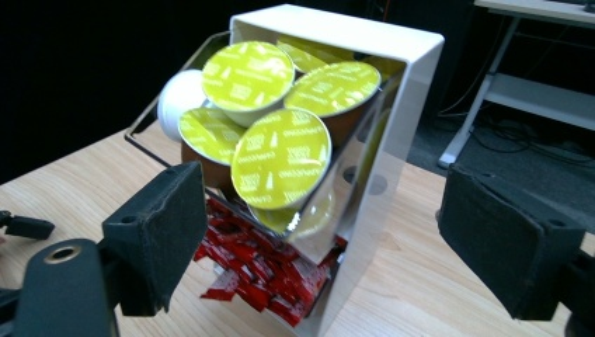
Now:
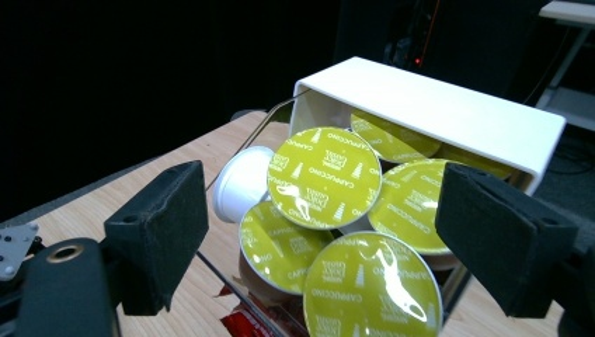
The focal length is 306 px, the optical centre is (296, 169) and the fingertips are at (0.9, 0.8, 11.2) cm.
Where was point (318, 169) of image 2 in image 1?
[243, 70]
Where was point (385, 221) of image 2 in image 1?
[295, 103]
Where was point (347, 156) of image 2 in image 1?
[267, 60]
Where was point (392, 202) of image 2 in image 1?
[302, 91]
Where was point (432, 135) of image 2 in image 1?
[336, 45]
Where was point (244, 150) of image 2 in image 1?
[184, 72]
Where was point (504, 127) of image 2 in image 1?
[393, 39]
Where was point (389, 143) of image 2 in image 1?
[307, 60]
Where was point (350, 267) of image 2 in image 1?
[267, 136]
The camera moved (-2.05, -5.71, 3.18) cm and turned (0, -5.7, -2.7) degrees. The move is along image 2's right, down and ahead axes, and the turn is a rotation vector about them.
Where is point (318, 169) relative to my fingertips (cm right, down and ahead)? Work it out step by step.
In image 1: (243, 70)
Lens distortion: small
Without the rotation = (243, 70) rotated by (0, 5.7, 2.7) degrees = (279, 69)
Shift in y = 69 − 169 = -100 px
Pixels from centre = 69 − 169 = -100 px
Depth = (focal length × move down − pixels from centre × move ahead) / shift = (306 × (-5.71) − (-100) × 3.18) / (-100) = (-1747.26 − (-318)) / (-100) = -1429.26 / (-100) = 14.3 cm
Right of the camera = (x − centre x) × depth / focal length = (318 − 296) × 14.3 / 306 = 1.0 cm
Down from the camera = (y − centre y) × depth / focal length = (169 − 169) × 14.3 / 306 = 0.0 cm
Offset = (right, down, depth) − fingertips = (1.0, 0.0, 14.3) − (0.9, 0.8, 11.2) = (0.1, -0.8, 3.1) cm
Would the fingertips close on that exact spot? no
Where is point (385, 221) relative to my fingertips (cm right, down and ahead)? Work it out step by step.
In image 1: (295, 103)
Lens distortion: small
Without the rotation = (295, 103) rotated by (0, 5.7, 2.7) degrees = (329, 103)
Shift in y = 103 − 221 = -118 px
Pixels from centre = 103 − 169 = -66 px
Depth = (focal length × move down − pixels from centre × move ahead) / shift = (306 × (-5.71) − (-66) × 3.18) / (-118) = (-1747.26 − (-209.88)) / (-118) = -1537.38 / (-118) = 13.0 cm
Right of the camera = (x − centre x) × depth / focal length = (385 − 296) × 13.0 / 306 = 3.8 cm
Down from the camera = (y − centre y) × depth / focal length = (221 − 169) × 13.0 / 306 = 2.2 cm
Offset = (right, down, depth) − fingertips = (3.8, 2.2, 13.0) − (0.9, 0.8, 11.2) = (2.9, 1.4, 1.8) cm
Would the fingertips close on that exact spot? no
